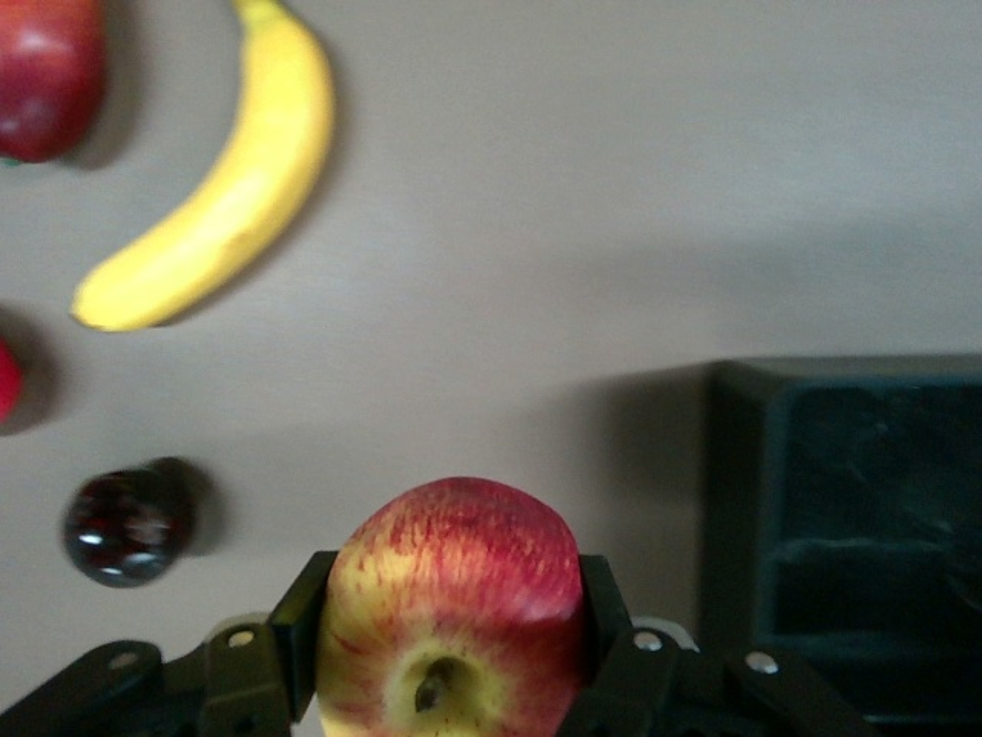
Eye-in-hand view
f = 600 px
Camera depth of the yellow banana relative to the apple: farther.
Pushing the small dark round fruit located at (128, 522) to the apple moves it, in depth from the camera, closer
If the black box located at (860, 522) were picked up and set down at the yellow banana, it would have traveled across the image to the left.
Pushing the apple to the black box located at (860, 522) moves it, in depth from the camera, farther
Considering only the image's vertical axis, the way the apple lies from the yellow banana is down.
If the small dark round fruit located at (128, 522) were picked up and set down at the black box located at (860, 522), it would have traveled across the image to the right.
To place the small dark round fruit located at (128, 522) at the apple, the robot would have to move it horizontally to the right in the image.
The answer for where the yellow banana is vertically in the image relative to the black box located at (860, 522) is up.
